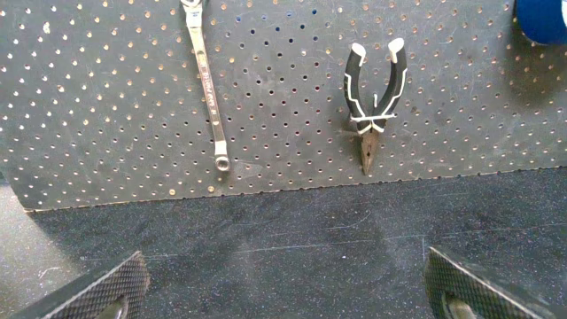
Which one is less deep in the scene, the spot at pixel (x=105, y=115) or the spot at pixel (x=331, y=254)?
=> Pretty sure it's the spot at pixel (x=331, y=254).
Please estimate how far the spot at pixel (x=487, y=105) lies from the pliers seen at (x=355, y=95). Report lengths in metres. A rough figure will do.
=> Close to 0.17m.
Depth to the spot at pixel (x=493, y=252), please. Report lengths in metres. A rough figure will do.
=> Close to 0.27m.
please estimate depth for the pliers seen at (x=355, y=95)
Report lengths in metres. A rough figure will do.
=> About 0.30m.
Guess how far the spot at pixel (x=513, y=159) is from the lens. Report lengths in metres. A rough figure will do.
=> The camera is 0.36m from the spot at pixel (x=513, y=159).
